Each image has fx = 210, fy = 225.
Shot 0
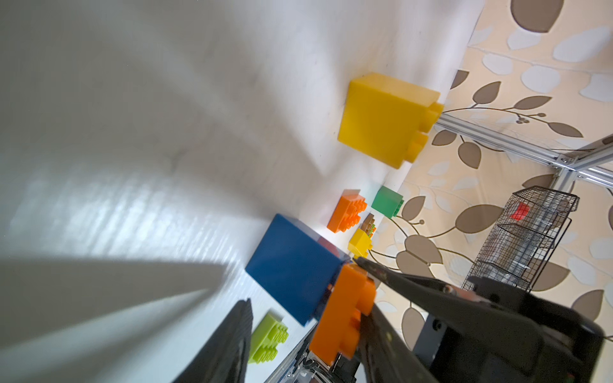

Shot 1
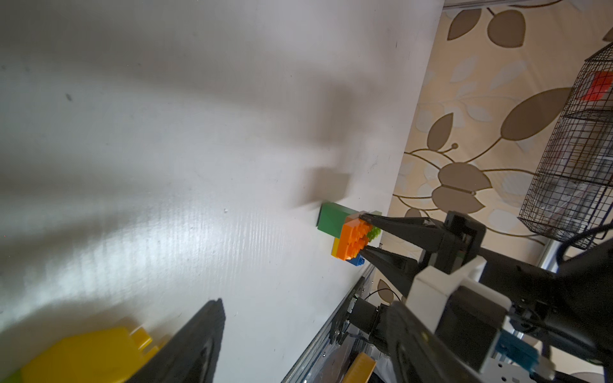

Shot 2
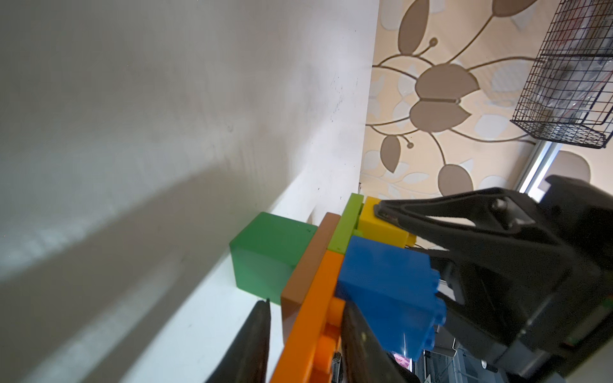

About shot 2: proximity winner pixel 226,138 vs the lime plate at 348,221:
Pixel 226,138.
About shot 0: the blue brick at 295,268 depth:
9.9 cm.
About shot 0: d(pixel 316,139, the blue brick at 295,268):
5.9 cm.
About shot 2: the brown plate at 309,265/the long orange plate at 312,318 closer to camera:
The long orange plate.
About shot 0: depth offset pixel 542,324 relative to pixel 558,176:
-54.9 cm.
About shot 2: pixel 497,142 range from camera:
53.1 cm.
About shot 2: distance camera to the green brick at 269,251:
10.9 cm.
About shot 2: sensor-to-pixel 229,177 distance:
10.2 cm.
